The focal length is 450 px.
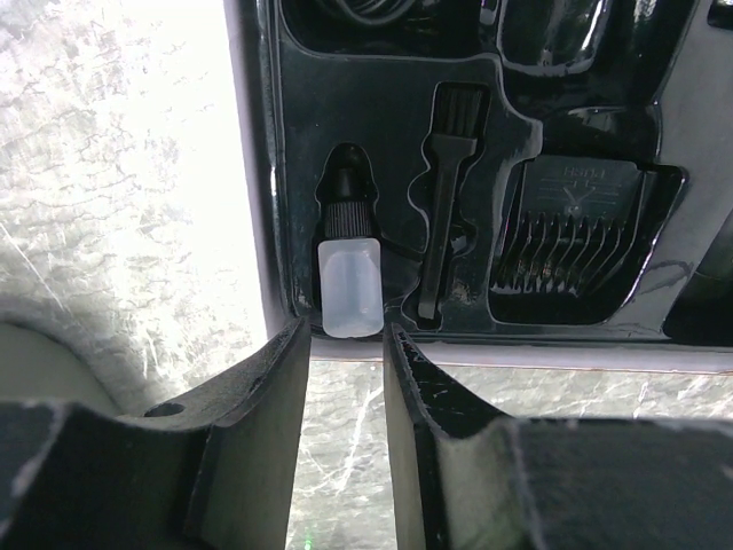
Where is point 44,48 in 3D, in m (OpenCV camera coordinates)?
(-0.117, -0.083, 0.161)

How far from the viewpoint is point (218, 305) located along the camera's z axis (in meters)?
0.23

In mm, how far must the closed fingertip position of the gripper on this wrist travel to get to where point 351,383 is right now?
121

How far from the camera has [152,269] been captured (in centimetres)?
21.7

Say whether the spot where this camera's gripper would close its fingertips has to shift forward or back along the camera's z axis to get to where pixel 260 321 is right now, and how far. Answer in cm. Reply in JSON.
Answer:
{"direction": "forward", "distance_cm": 8.6}

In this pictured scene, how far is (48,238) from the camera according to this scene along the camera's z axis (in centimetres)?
20.9

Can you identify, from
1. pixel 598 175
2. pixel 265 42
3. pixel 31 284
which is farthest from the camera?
pixel 31 284

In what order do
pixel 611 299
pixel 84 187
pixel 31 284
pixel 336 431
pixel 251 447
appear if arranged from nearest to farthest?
pixel 251 447, pixel 611 299, pixel 84 187, pixel 31 284, pixel 336 431

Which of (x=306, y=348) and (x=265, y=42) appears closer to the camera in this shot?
(x=265, y=42)

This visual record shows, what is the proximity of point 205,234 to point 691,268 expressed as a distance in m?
0.19

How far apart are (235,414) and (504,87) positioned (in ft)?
0.34

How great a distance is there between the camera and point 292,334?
5.03 inches

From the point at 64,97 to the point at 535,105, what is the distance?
0.562ft

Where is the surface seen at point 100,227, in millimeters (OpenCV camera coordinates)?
(-122, -23, 204)

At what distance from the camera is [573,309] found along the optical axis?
0.530 feet

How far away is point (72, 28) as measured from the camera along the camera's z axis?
15.7 cm

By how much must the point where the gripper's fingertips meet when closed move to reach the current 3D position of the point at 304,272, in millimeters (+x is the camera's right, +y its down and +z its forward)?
(-14, -20, 1)

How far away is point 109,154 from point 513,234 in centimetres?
16.3

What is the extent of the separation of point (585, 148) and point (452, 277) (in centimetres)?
5.6

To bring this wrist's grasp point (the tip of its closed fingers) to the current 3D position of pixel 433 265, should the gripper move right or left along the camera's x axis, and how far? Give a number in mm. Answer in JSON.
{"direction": "right", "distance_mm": 29}

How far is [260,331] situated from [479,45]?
17.5 cm

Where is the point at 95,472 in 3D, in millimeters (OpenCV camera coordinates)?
(-25, 18, 41)

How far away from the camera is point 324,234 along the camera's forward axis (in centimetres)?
14.1

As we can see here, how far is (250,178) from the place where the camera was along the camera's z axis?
12.9cm

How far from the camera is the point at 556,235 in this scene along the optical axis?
0.15m

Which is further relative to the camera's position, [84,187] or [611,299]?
[84,187]

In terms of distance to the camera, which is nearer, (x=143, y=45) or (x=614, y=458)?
(x=614, y=458)
